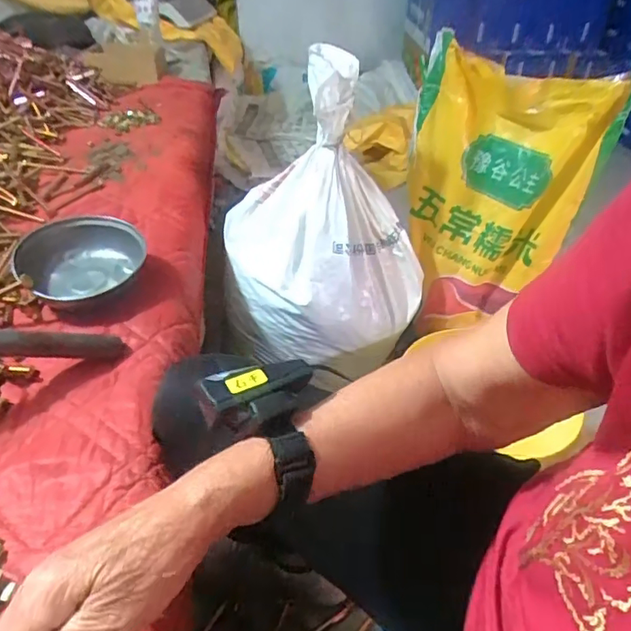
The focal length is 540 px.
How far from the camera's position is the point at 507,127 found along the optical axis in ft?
2.742

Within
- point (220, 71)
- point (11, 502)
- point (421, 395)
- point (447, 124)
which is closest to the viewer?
point (421, 395)

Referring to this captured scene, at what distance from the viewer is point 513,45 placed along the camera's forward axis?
241.3 cm

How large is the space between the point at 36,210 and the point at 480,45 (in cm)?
196.6

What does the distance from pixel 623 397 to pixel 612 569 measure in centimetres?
8.1

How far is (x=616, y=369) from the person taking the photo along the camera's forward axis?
0.872ft

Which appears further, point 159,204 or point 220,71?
point 220,71

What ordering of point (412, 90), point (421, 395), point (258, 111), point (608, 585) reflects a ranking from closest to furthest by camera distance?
point (608, 585) → point (421, 395) → point (258, 111) → point (412, 90)

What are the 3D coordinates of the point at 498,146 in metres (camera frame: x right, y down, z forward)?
(0.290, -0.268, 0.850)

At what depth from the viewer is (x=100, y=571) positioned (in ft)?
0.846

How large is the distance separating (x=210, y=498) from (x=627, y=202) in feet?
0.854

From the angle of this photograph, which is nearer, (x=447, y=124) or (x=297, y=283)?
(x=297, y=283)

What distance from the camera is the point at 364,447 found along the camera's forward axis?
1.128 ft

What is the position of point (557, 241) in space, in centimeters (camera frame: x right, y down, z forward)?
(37.6, -11.5, 83.3)

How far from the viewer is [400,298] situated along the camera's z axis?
862mm

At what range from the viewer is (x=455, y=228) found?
2.957ft

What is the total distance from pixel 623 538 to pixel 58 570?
26.4 cm

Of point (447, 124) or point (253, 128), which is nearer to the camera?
point (447, 124)

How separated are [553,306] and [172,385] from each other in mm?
304

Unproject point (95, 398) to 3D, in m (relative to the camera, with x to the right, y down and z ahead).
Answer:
(-0.203, 0.077, 0.502)

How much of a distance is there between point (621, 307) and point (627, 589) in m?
0.129

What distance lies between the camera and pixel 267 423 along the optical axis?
0.324 metres

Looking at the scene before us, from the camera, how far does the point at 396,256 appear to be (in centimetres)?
85.8
